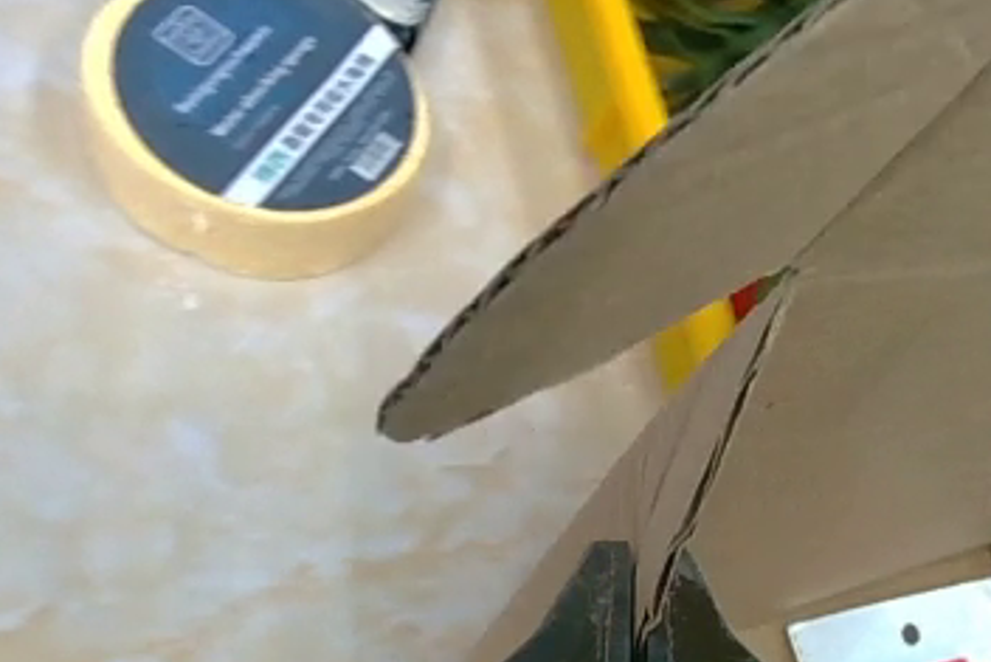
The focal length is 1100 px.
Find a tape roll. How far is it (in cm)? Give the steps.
Pixel: (257, 116)
Opposite edges: (88, 121), (426, 121)
Apparent span = 426 - 88 = 338 px
True span ~ 10.4 cm
Depth = focal length * true span / apparent span = 1100 * 10.4 / 338 = 33.8 cm
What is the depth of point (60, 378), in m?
0.331
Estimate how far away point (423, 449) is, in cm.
37.0
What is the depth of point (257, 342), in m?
0.361
